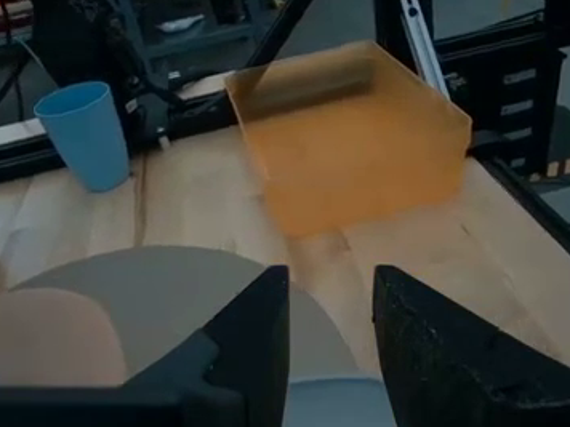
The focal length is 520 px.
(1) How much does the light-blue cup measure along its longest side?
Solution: 12.1 centimetres.
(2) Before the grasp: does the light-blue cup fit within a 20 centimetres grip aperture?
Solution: Yes.
